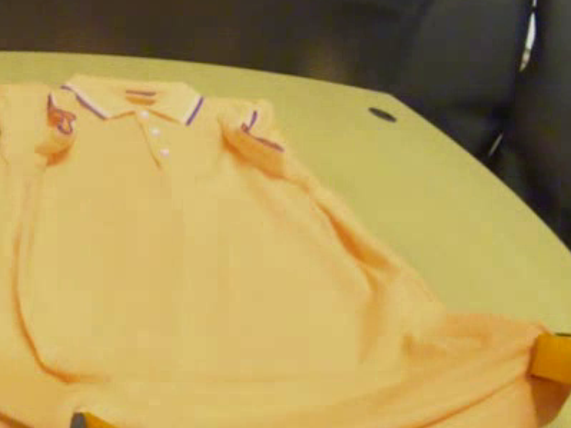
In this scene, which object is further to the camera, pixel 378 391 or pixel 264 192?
pixel 264 192

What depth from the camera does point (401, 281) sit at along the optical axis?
0.375 m

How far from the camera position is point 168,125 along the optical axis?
1.673 ft

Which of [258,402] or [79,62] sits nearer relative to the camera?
[258,402]

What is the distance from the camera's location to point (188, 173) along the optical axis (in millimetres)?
431

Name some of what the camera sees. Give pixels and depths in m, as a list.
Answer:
- orange short-sleeved polo shirt (186, 268): 0.323 m

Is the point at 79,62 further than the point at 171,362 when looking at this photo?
Yes

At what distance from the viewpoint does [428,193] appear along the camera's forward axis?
598mm

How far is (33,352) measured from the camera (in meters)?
0.211

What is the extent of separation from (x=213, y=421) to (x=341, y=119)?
603 millimetres

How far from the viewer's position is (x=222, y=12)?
0.725 meters

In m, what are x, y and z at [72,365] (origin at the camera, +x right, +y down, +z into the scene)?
(-0.108, 0.094, 0.213)

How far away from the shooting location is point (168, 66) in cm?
71.8

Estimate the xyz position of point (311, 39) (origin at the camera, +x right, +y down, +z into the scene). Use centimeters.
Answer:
(7.9, -36.1, 82.2)

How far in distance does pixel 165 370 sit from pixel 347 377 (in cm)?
12.0

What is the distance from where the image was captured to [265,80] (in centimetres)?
78.4

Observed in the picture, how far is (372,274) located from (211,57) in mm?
567

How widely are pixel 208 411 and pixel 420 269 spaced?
0.906 feet
